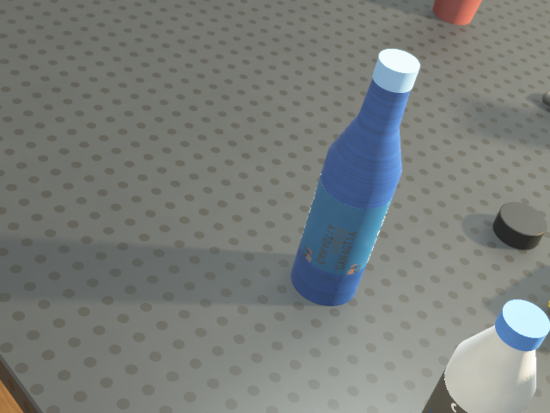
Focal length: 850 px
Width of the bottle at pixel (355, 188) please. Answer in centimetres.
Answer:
5.8 cm.
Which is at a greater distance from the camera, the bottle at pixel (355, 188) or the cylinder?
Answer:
The cylinder.
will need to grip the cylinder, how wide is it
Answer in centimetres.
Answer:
4.7 cm.
